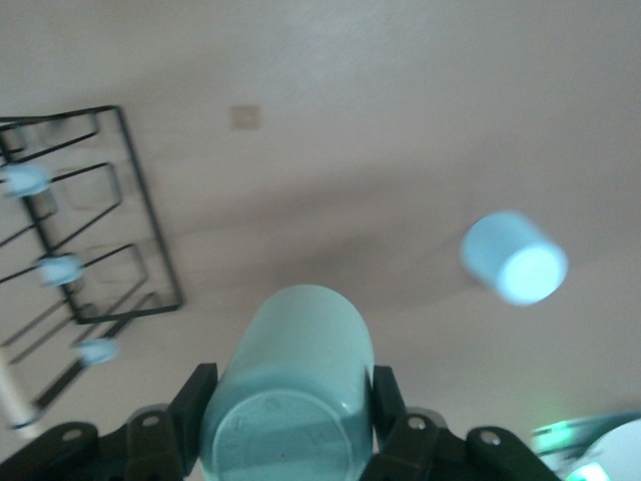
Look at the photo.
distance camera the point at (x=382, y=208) approximately 41.7 cm
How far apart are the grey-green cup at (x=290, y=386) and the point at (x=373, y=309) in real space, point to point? approximately 34.6 cm
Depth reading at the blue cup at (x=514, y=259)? approximately 34.7 cm
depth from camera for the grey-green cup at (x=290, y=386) approximately 11.9 cm
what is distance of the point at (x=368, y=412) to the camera approximately 12.7 cm
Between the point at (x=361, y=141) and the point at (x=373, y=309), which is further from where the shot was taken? the point at (x=373, y=309)
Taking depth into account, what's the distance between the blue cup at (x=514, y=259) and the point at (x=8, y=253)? approximately 54.3 cm
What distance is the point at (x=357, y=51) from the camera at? approximately 36.7 cm
